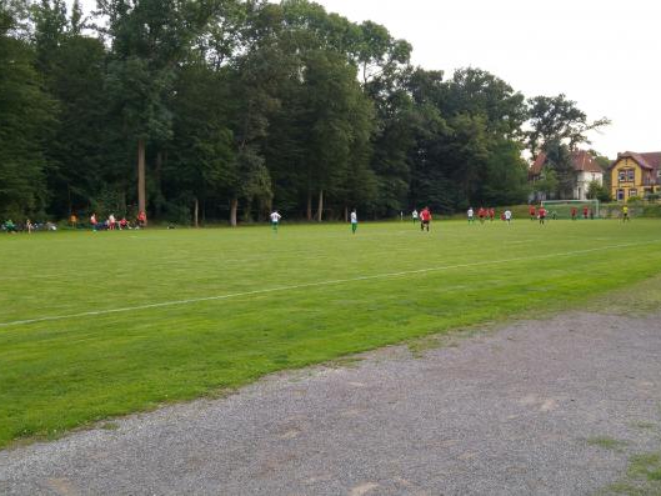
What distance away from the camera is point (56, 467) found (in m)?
4.41

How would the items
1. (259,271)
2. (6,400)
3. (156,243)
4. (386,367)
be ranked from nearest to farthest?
(6,400), (386,367), (259,271), (156,243)

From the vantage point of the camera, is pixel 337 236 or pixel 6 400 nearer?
pixel 6 400

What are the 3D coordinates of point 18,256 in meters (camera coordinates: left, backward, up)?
(12.13, -24.68, -0.34)

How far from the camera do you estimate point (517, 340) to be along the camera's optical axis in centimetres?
872

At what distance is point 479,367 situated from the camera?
7.18m

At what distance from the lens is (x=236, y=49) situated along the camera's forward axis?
74.7 metres

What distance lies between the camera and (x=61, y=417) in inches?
214

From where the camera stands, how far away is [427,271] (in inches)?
680

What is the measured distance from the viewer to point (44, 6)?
239ft

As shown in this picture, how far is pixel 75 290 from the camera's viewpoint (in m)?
14.5

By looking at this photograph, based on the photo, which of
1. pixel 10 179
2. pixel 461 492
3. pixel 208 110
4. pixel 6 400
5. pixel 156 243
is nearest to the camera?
pixel 461 492

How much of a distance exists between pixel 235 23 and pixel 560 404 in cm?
7182

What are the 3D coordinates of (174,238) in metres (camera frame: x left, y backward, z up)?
(9.85, -40.19, 0.63)

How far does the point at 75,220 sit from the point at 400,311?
185ft

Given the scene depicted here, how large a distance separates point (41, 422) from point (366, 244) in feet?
84.7

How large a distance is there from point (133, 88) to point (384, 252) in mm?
44657

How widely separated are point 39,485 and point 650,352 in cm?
694

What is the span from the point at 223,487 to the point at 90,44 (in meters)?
76.3

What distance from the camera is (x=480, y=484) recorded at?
13.6ft

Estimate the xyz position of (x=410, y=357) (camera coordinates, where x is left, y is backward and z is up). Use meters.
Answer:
(-0.96, -7.67, -1.32)

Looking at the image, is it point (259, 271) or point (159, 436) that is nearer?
point (159, 436)

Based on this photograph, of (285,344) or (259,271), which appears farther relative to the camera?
(259,271)
